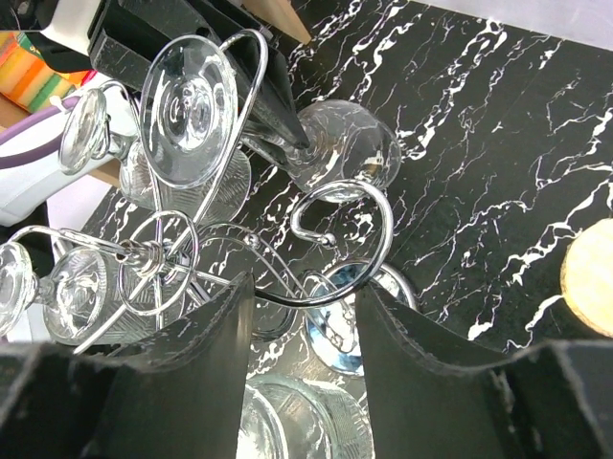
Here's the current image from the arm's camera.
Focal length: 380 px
**Question:** Must the end effector translate rightward to align with the tan disc? (Y/N)
**Answer:** Y.

**Question:** Would the gripper still be short of the tan disc after advancing 48 millimeters in the direction it points? (Y/N)
**Answer:** Y.

